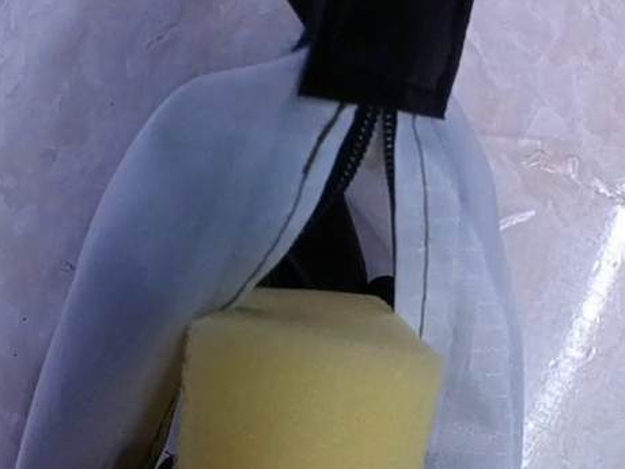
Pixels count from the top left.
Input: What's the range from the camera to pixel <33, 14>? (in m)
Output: Its depth is about 0.216 m.
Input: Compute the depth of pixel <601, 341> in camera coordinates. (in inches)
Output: That's 5.9 in.
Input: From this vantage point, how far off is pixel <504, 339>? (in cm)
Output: Roughly 15.3 cm.
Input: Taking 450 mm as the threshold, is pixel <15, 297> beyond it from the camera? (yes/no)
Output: no
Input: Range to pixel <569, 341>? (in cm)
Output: I'd estimate 15.1 cm.
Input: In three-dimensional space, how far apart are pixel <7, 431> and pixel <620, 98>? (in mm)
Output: 307 mm
